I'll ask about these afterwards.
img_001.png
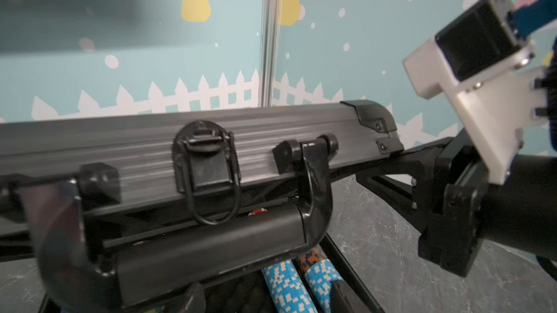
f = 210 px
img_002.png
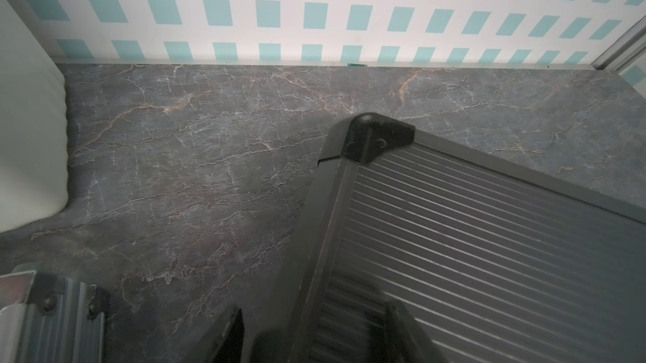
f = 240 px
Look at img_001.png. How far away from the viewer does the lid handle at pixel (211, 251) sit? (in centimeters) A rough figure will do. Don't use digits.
Ten centimetres.
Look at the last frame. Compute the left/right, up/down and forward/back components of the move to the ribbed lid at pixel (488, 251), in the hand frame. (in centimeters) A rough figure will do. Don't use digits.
Right: nine centimetres, up: zero centimetres, forward: three centimetres.
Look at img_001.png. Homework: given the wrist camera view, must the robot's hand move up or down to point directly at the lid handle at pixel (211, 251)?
Up.
